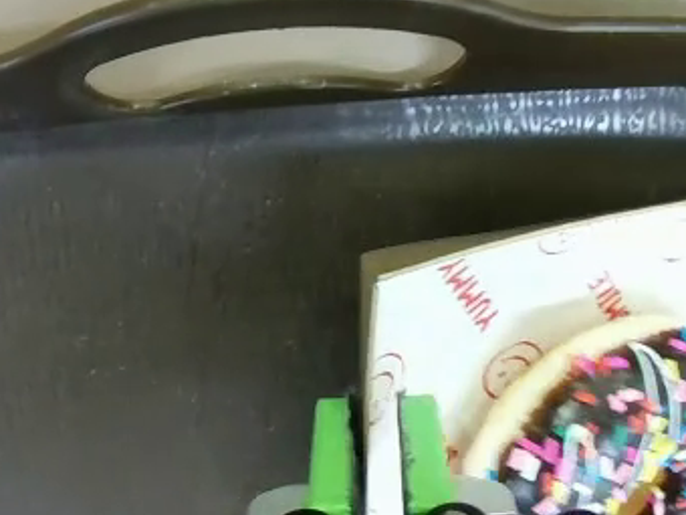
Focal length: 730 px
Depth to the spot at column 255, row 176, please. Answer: 17.8 centimeters
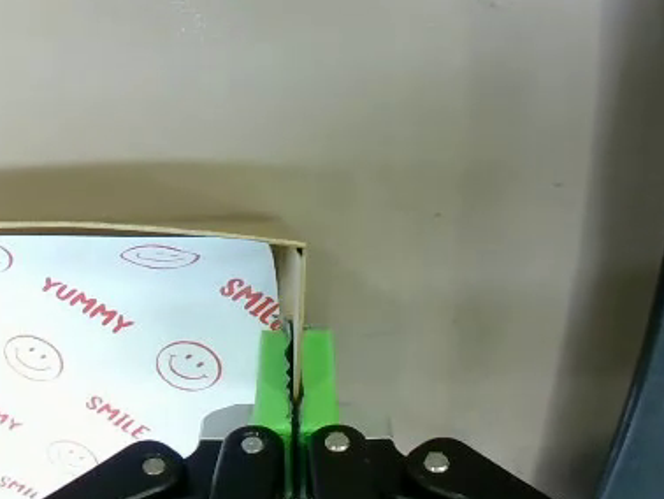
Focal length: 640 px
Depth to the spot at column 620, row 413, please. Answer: 17.4 centimeters
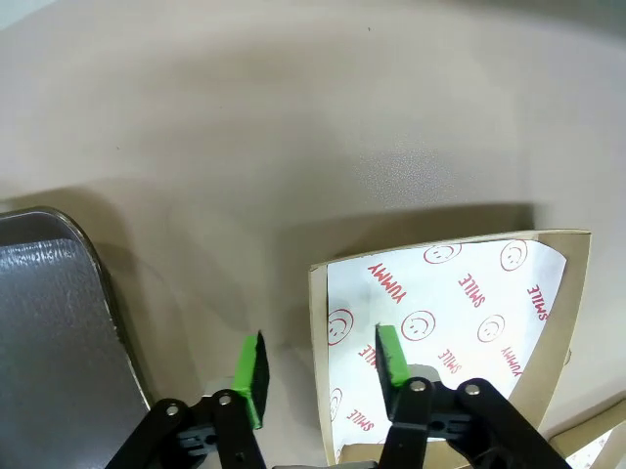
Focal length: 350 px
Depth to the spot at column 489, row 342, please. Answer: 17.5 centimeters
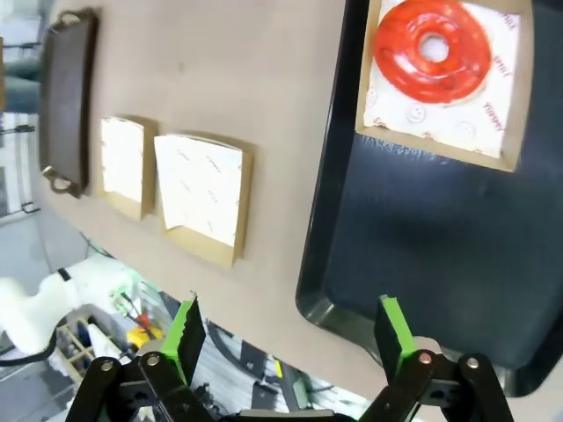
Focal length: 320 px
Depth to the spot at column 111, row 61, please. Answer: 44.4 centimeters
